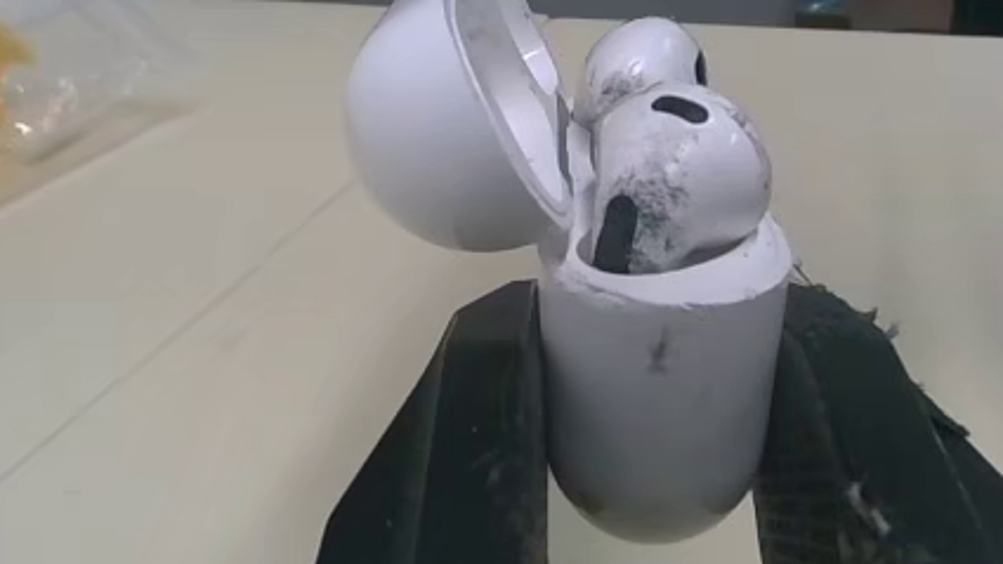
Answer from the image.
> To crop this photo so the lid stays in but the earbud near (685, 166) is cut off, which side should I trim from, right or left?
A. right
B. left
A
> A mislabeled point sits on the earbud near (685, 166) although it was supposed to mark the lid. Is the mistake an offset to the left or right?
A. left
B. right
B
